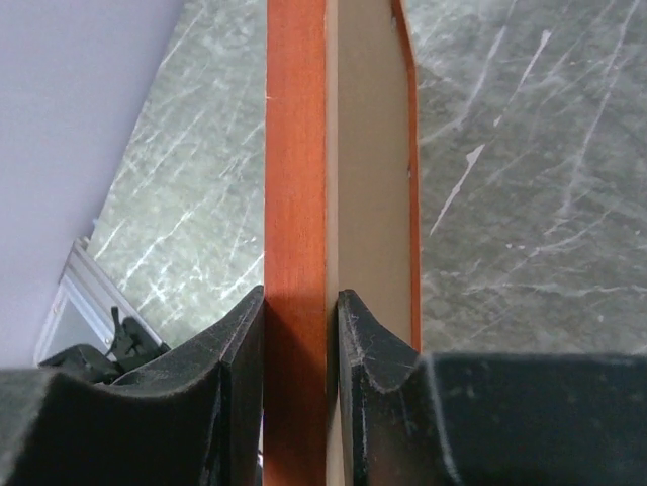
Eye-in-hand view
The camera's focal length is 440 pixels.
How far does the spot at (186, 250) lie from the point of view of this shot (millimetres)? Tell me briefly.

From the lens, the spot at (186, 250) is about 620 mm away.

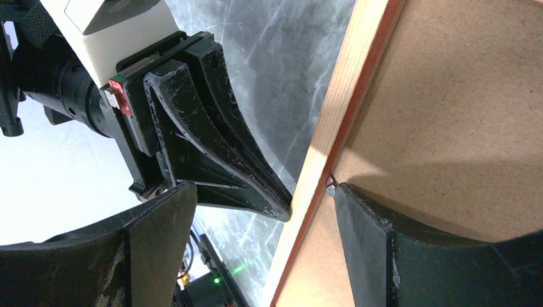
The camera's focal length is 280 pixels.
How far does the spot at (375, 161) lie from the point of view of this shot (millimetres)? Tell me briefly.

From the lens, the spot at (375, 161) is about 128 mm away.

